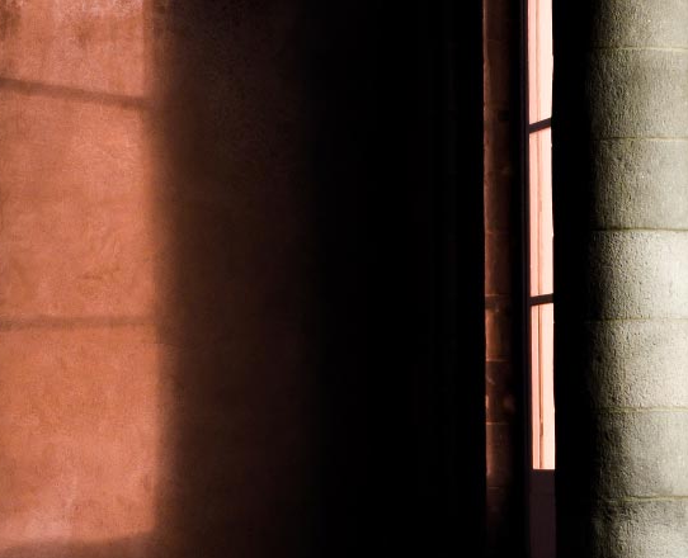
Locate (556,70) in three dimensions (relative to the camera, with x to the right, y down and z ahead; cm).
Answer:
(76, -75, 680)

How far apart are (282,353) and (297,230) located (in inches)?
26.7

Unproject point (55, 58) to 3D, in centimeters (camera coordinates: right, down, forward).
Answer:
(-151, -115, 978)

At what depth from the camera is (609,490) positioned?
6460 mm

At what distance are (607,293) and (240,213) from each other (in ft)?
12.6

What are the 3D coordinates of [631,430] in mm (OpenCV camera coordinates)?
(988, 523, 6457)

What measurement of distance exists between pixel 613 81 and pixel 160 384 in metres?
3.98

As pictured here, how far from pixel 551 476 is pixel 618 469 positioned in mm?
2871

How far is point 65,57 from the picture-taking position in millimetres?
9798

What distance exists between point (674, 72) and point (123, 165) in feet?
13.1

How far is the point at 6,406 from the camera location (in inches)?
375

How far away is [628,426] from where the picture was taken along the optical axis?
21.2 ft

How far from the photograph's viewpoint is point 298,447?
10.1 metres

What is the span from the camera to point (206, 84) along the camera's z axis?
33.0ft

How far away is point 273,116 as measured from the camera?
10.2 m

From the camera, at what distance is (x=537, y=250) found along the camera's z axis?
370 inches

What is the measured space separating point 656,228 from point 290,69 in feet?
13.3

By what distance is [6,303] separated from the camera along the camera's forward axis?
9.57 metres
